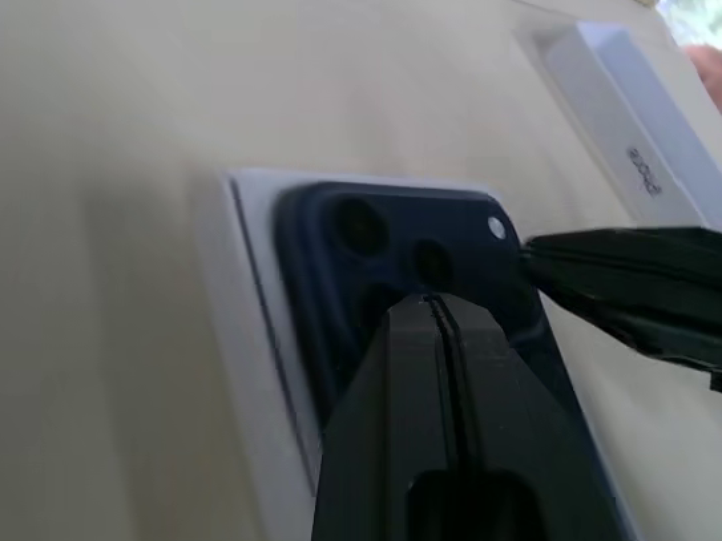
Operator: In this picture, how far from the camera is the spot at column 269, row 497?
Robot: ~3.6in
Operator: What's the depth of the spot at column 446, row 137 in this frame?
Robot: ~7.2in
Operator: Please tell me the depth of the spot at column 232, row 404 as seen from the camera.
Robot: ~3.8in
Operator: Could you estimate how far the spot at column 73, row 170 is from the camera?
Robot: ~4.0in
